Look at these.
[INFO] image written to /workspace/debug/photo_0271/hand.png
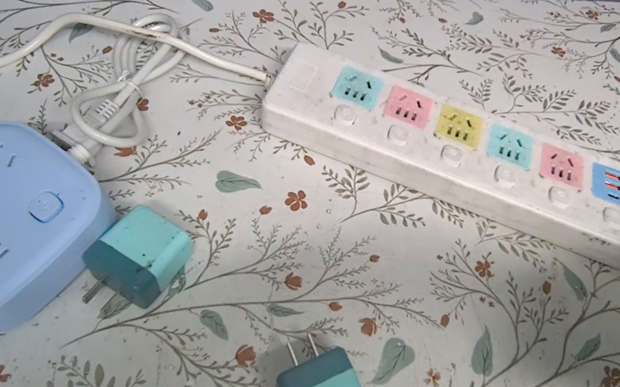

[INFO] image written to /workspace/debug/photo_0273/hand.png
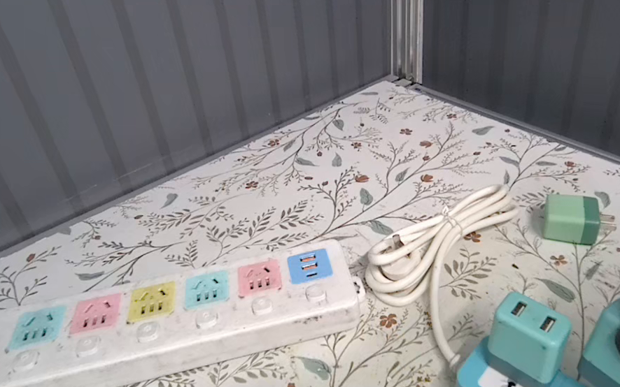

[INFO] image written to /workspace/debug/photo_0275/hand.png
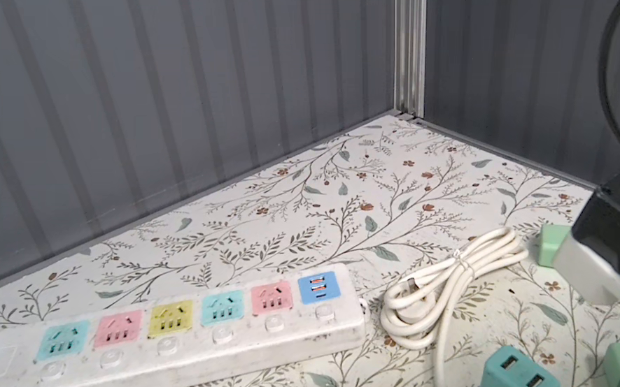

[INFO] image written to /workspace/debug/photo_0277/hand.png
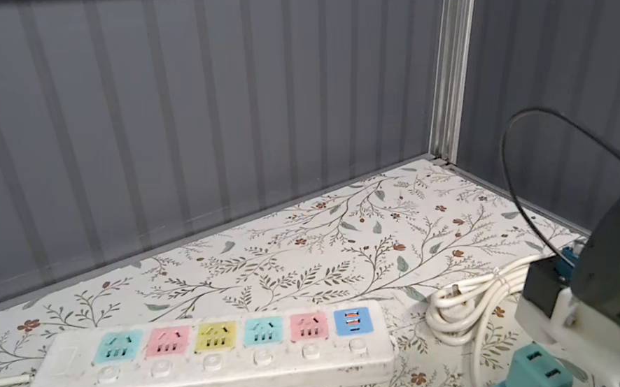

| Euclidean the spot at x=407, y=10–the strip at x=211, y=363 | 22.7 in |
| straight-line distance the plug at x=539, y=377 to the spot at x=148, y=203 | 19.5 in |
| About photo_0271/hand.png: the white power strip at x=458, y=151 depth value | 13.4 in |
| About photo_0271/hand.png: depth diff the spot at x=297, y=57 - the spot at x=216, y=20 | -2.4 in |
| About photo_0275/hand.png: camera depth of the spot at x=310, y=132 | 30.1 in |
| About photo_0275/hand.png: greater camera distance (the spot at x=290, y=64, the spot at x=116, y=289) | the spot at x=290, y=64 |
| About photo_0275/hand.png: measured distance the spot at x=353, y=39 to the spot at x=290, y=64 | 4.8 in |
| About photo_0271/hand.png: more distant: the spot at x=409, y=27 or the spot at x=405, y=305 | the spot at x=409, y=27 |
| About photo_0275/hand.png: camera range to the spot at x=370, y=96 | 32.1 in |
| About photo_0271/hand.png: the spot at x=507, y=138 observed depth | 14.1 in |
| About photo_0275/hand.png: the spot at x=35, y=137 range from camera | 21.1 in |
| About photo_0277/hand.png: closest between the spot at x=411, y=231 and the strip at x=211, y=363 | the strip at x=211, y=363 |
